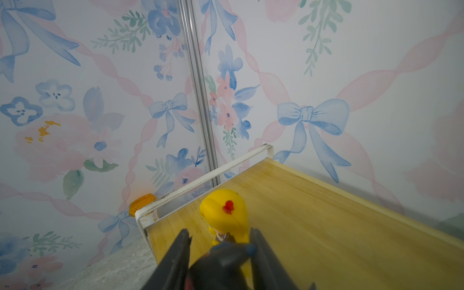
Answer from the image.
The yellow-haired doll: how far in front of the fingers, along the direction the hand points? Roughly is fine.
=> 2 cm.
